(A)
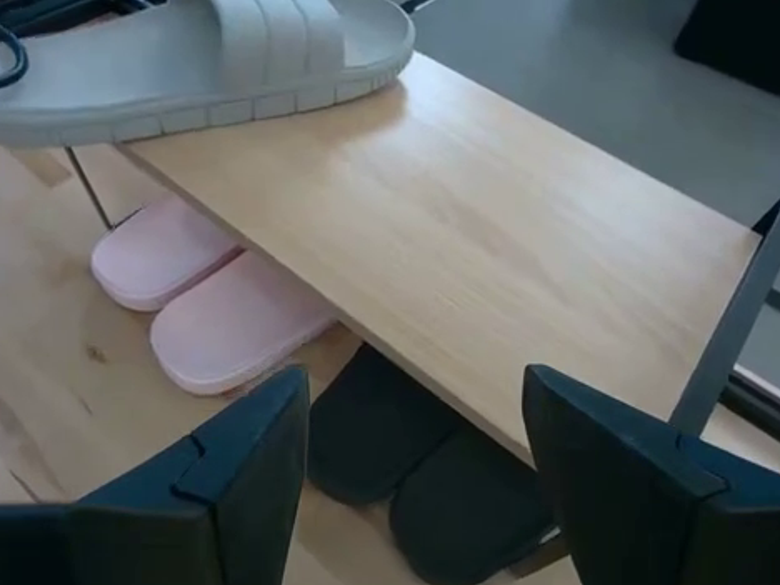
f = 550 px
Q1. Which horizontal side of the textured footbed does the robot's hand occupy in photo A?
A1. Right

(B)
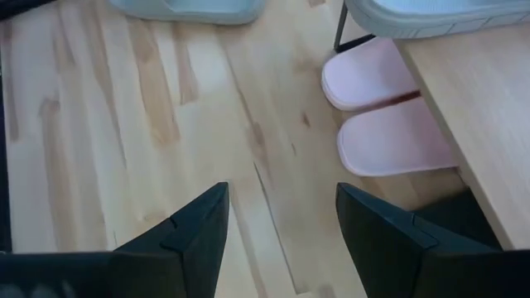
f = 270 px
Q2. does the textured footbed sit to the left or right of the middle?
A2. Right

